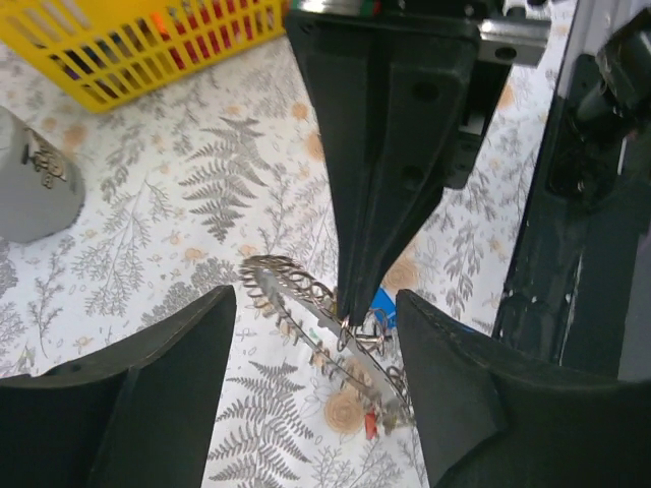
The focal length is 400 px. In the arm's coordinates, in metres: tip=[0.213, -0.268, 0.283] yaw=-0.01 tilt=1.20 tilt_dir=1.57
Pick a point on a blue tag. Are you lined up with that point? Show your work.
Blue tag: pixel (382, 302)
Spot straight below the gripper: (315, 315)
Gap right in the picture ≈ 0.065 m
Gap up in the picture ≈ 0.045 m
Picture right, in the arm's axes = (cos(yaw), sin(yaw)) = (cos(-0.01), sin(-0.01)) = (1.000, -0.010)
Picture up, in the arm's axes = (-sin(yaw), cos(yaw)) = (0.010, 1.000)
Move = gap right × picture right + gap up × picture up = 0.065 × (1.000, -0.010) + 0.045 × (0.010, 1.000) = (0.065, 0.044) m
Target = tip + move = (0.213, -0.268) + (0.065, 0.044) = (0.278, -0.224) m
Distance to move = √(0.065² + 0.044²) = 0.078 m
Lined up (within 0.02 m)? 0.078 ≥ 0.02, so no
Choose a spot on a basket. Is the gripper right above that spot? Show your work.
Basket: pixel (109, 53)
Spot straight below the gripper: (315, 315)
Gap right in the picture ≈ -0.218 m
Gap up in the picture ≈ 0.286 m
Picture right, in the arm's axes = (cos(yaw), sin(yaw)) = (cos(-0.01), sin(-0.01)) = (1.000, -0.010)
Picture up, in the arm's axes = (-sin(yaw), cos(yaw)) = (0.010, 1.000)
Move = gap right × picture right + gap up × picture up = -0.218 × (1.000, -0.010) + 0.286 × (0.010, 1.000) = (-0.215, 0.288) m
Target = tip + move = (0.213, -0.268) + (-0.215, 0.288) = (-0.002, 0.020) m
Distance to move = √((-0.215)² + 0.288²) = 0.359 m
Lined up (within 0.02 m)? 0.359 ≥ 0.02, so no
